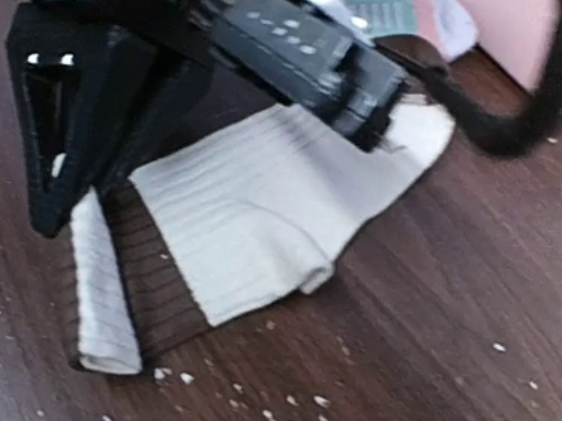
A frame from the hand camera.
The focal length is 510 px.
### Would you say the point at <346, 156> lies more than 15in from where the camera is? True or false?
false

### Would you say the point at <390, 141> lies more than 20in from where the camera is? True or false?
false

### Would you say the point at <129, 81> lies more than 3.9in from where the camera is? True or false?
true

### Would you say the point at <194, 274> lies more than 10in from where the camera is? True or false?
false

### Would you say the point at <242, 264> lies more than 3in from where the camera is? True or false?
true

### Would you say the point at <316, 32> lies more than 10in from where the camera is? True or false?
false

